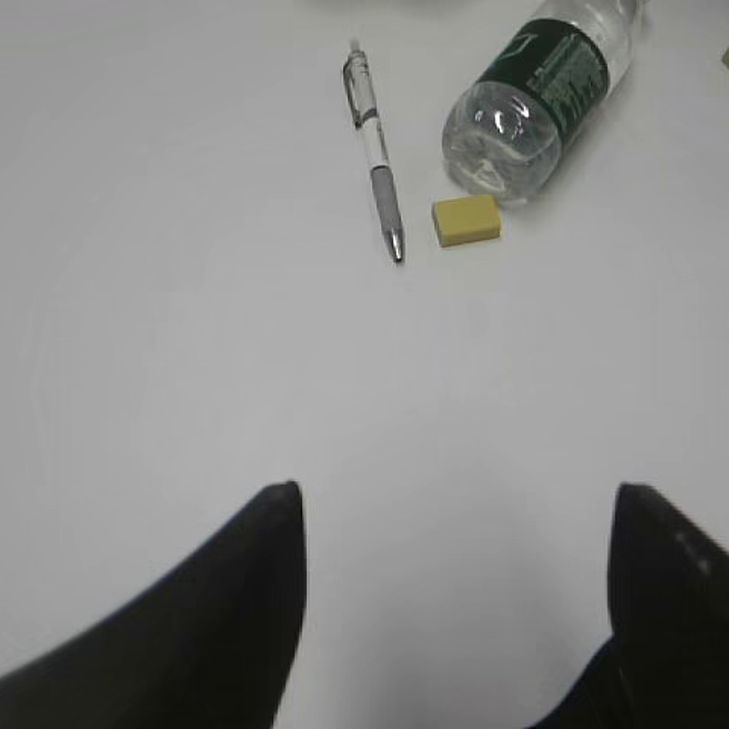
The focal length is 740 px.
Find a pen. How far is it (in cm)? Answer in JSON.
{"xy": [374, 152], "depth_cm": 39.4}
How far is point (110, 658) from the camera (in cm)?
7.2
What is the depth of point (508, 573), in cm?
31.5
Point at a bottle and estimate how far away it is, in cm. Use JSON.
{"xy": [545, 91], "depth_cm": 35.9}
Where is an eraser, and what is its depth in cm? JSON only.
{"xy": [465, 219], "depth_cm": 37.8}
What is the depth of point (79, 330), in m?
0.35
